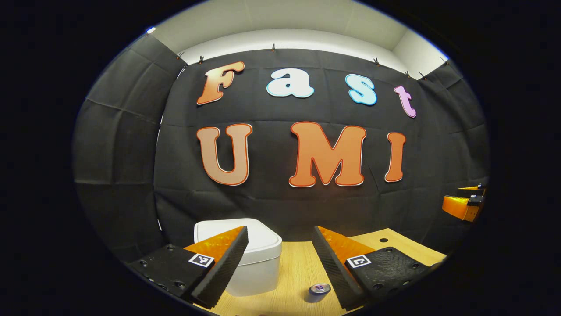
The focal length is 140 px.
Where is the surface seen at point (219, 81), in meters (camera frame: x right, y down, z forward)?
(-0.368, -0.550, 0.648)

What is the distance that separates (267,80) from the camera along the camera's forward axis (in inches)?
24.93

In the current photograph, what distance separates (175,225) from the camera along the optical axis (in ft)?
1.989

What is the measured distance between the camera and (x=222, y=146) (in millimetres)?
652

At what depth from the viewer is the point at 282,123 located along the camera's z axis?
62.8 centimetres

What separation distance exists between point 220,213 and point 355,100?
1007 mm

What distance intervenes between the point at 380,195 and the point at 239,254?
814mm

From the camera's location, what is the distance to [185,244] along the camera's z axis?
60.9cm

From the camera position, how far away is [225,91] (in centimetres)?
64.9

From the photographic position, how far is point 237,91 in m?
0.647

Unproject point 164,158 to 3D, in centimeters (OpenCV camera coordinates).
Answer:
(-67.7, -3.0, 60.2)

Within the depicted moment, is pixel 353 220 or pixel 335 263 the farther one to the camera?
pixel 353 220

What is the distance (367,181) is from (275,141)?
52.7 centimetres

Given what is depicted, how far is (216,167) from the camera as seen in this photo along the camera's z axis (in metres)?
0.651

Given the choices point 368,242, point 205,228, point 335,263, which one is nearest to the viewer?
point 335,263

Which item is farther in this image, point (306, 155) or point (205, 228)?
point (306, 155)

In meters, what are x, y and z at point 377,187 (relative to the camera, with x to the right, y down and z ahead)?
(0.530, 0.153, 0.634)

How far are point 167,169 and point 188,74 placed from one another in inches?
29.21

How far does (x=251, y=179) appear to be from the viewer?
64.8 cm

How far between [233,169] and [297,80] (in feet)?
2.013

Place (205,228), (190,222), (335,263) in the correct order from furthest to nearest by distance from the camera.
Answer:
(190,222) > (205,228) > (335,263)

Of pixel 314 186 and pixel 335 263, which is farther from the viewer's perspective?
pixel 314 186

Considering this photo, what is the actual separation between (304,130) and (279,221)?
52.8 centimetres
